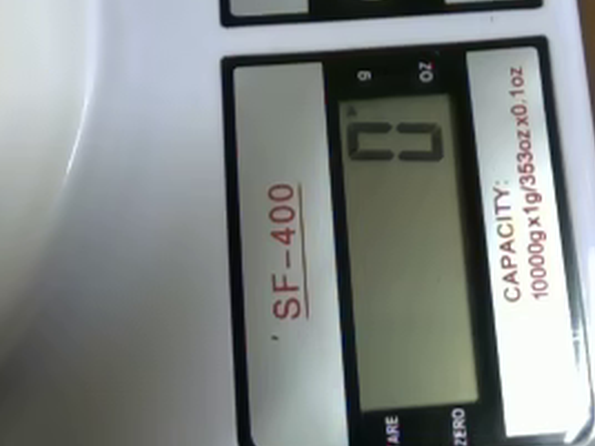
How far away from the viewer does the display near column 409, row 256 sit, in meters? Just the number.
0.118
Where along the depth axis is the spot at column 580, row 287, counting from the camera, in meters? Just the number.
0.114
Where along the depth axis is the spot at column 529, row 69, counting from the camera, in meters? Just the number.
0.122
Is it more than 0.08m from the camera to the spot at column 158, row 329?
yep
